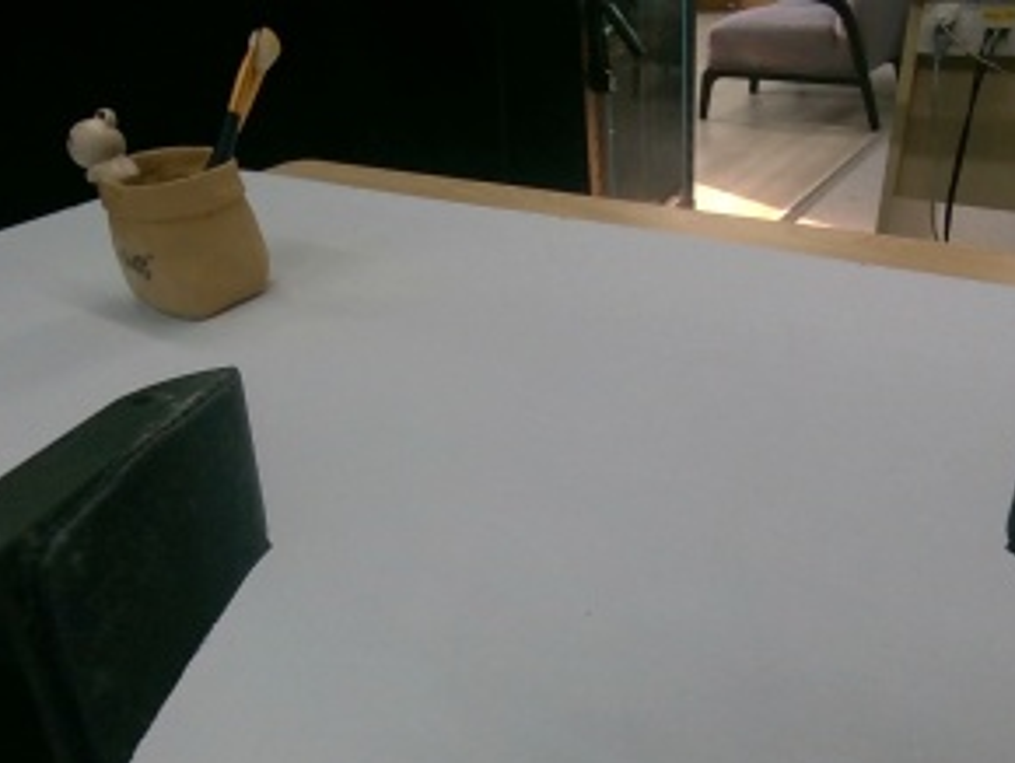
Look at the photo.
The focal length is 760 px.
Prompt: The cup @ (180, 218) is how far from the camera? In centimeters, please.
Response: The depth is 39.4 cm.

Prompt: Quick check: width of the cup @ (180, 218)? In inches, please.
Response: roughly 2.9 in

